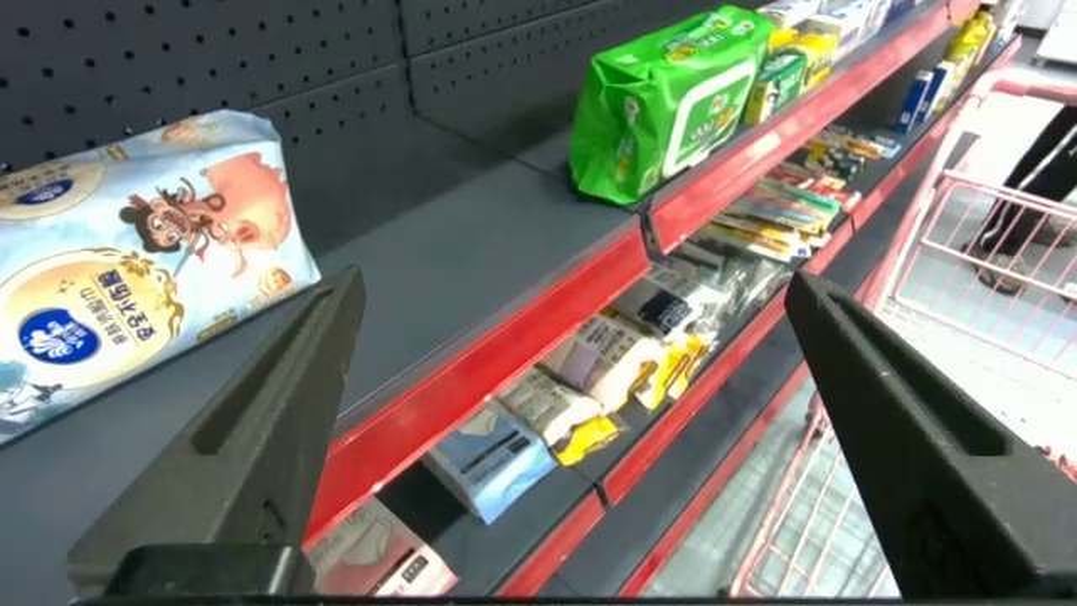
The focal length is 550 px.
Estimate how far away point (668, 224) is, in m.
0.453
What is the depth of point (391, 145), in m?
0.539
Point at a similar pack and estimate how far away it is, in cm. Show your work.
Pixel: (137, 253)
Edge pixels: (95, 148), (161, 360)
Size in the image = sqrt((161 - 95)^2 + (360 - 148)^2) = 222 px
Real size: about 12.3 cm
Distance = focal length * real size / size in the image = 550 * 12.3 / 222 = 30.5 cm
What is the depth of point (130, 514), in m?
0.072
